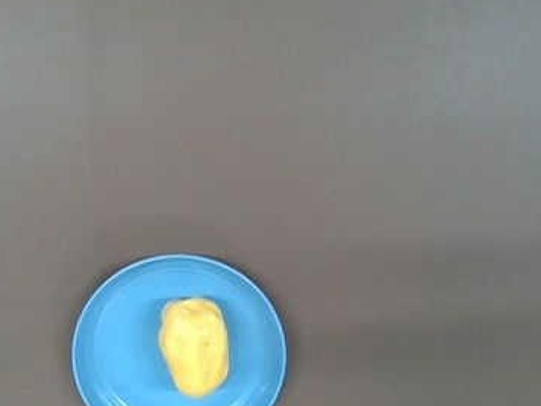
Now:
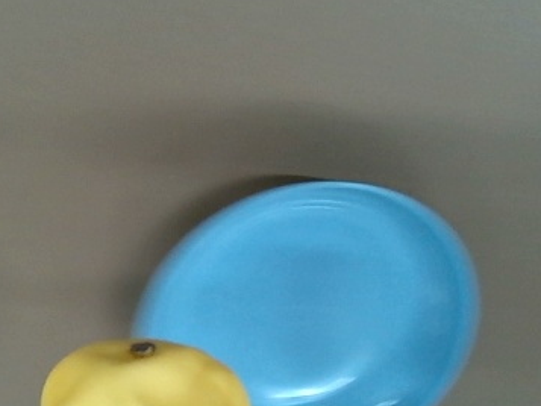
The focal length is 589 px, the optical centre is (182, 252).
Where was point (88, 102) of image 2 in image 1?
[30, 230]
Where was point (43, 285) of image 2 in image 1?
[19, 338]
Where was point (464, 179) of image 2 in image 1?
[261, 246]
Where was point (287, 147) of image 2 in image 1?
[145, 241]
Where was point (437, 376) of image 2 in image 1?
[275, 377]
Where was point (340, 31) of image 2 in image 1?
[159, 173]
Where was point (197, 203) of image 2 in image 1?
[100, 280]
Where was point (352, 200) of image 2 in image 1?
[188, 267]
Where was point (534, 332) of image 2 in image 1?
[349, 343]
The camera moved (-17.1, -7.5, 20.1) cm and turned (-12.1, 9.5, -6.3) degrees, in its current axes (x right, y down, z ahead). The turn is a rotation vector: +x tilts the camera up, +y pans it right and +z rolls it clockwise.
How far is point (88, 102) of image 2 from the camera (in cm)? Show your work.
Match in image 1: (30, 230)
Lens distortion: small
Without the rotation = (30, 230) rotated by (12.1, -9.5, 6.3) degrees = (-77, 73)
Parallax in x = -77 - 88 = -165 px
Pixels from centre = -77 - 182 = -259 px
Depth = (focal length · move right - pixels from centre · move ahead) / parallax = (589 · (-17.1) - (-259) · 20.1) / (-165) = (-10071.9 - (-5205.9)) / (-165) = -4866 / (-165) = 29.5 cm
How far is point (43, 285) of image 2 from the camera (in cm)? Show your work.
Match in image 1: (19, 338)
Lens distortion: small
Without the rotation = (19, 338) rotated by (12.1, -9.5, 6.3) degrees = (-93, 189)
Parallax in x = -93 - 43 = -136 px
Pixels from centre = -93 - 182 = -275 px
Depth = (focal length · move right - pixels from centre · move ahead) / parallax = (589 · (-17.1) - (-275) · 20.1) / (-136) = (-10071.9 - (-5527.5)) / (-136) = -4544.4 / (-136) = 33.4 cm
